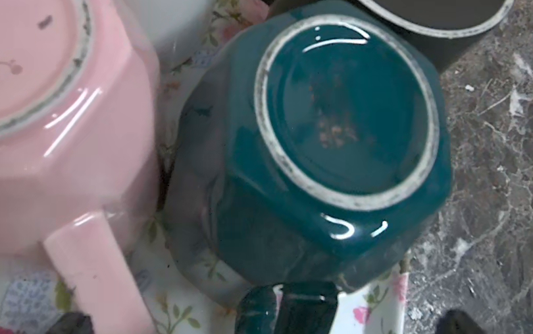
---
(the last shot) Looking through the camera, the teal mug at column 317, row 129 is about 4.1 inches away.
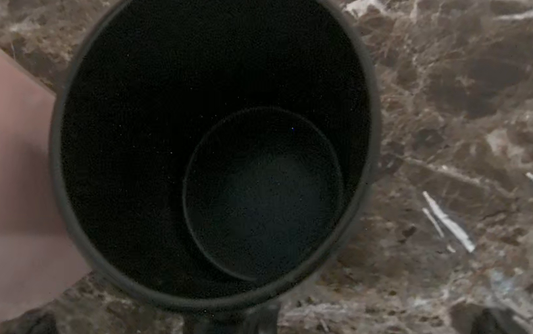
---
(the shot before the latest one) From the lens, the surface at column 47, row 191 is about 3.9 inches away.
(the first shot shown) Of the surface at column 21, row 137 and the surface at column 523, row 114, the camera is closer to the surface at column 21, row 137.
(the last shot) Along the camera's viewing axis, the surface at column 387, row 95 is 7.8 inches out.
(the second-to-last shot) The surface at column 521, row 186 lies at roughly 9.9 inches from the camera.
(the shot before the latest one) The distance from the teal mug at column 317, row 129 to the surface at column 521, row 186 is 7.7 inches.
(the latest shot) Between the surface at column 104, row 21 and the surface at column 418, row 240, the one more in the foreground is the surface at column 104, row 21.
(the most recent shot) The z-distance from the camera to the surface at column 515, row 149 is 7.3 inches.
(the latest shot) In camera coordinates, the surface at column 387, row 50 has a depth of 8.0 inches.
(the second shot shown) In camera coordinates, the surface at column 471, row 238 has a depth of 7.1 inches.
